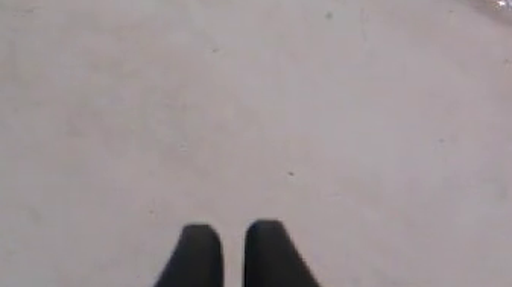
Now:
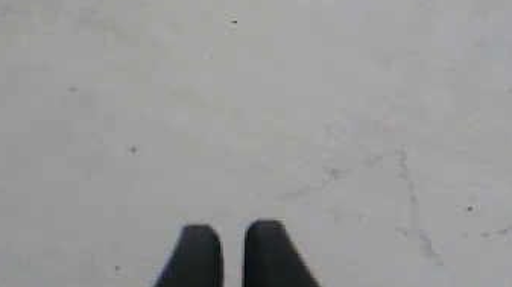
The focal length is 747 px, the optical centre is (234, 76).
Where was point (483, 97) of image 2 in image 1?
[493, 274]
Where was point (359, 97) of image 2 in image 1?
[387, 257]
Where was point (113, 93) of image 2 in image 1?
[183, 220]
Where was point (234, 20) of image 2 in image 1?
[291, 172]
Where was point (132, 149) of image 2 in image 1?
hidden
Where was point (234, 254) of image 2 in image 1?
on the gripper
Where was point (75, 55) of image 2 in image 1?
[157, 182]
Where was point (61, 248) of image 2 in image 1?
out of view
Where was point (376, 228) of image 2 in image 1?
out of view
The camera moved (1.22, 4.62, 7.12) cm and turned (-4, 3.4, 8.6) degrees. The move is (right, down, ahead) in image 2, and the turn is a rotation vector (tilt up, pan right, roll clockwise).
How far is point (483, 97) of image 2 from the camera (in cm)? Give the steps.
Match in image 1: (493, 274)
Lens distortion: small
With the camera's turn undone = (493, 274) rotated by (4, -3.4, -8.6) degrees = (463, 180)
Parallax in y = 180 - 97 = 83 px
Pixels from centre = 180 - 76 = 104 px
Depth = (focal length * move down - pixels from centre * move ahead) / parallax = (747 * 4.62 - 104 * 7.12) / 83 = (3451.14 - 740.48) / 83 = 2710.66 / 83 = 32.7 cm
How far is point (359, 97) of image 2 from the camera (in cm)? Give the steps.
Match in image 1: (387, 257)
Lens distortion: small
With the camera's turn undone = (387, 257) rotated by (4, -3.4, -8.6) degrees = (361, 180)
Parallax in y = 180 - 97 = 83 px
Pixels from centre = 180 - 76 = 104 px
Depth = (focal length * move down - pixels from centre * move ahead) / parallax = (747 * 4.62 - 104 * 7.12) / 83 = (3451.14 - 740.48) / 83 = 2710.66 / 83 = 32.7 cm
